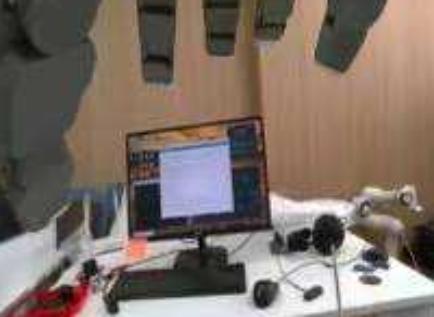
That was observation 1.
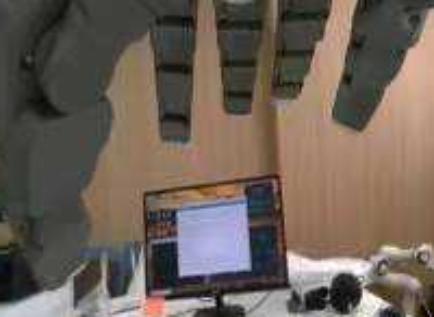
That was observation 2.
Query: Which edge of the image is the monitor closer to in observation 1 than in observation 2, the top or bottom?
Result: top
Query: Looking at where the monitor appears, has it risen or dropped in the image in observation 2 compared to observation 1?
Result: dropped
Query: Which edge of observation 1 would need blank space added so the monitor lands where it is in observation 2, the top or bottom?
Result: top
